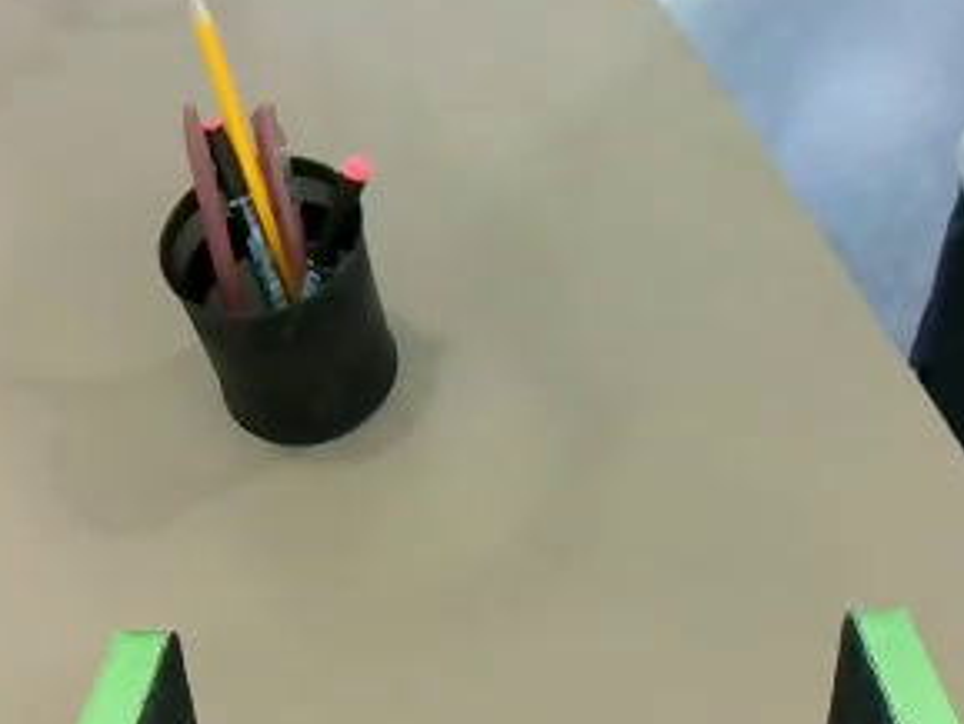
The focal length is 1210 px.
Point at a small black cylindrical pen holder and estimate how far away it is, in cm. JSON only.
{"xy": [305, 368], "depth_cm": 48.2}
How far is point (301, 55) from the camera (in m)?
0.679
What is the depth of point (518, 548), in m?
0.492
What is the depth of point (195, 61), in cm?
68.4
